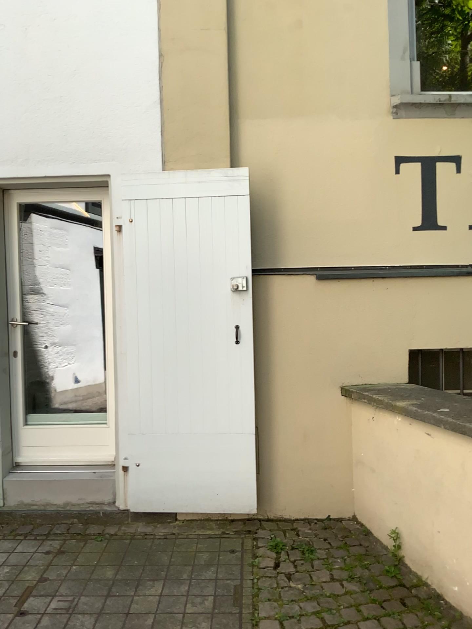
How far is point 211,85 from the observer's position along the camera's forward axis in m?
3.23

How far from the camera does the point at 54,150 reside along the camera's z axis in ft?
10.6

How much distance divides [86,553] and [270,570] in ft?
3.33

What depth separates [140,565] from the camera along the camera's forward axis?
2736 mm

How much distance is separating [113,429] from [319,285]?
1617 millimetres

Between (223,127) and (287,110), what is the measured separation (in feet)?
1.48

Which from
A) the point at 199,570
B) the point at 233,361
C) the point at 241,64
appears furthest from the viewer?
the point at 241,64

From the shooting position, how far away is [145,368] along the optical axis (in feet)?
10.3

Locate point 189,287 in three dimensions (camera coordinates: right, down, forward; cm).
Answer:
(-28, -15, 311)

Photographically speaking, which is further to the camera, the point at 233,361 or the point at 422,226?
the point at 422,226

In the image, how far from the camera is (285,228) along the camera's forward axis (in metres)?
3.37

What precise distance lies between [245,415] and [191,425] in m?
0.33

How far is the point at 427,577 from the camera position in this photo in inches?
100

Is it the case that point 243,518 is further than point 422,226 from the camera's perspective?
No

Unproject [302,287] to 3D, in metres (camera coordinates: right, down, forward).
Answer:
(0.41, -0.16, 3.28)

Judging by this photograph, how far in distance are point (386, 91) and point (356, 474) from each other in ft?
8.04

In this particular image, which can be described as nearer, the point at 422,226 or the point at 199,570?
the point at 199,570

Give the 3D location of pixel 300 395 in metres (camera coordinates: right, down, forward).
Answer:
(0.39, 0.52, 3.28)

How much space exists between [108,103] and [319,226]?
4.97ft

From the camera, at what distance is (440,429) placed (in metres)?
2.39

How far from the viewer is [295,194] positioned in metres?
3.37

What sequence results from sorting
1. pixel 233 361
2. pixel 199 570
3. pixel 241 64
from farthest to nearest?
1. pixel 241 64
2. pixel 233 361
3. pixel 199 570

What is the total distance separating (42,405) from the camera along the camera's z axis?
3490 millimetres
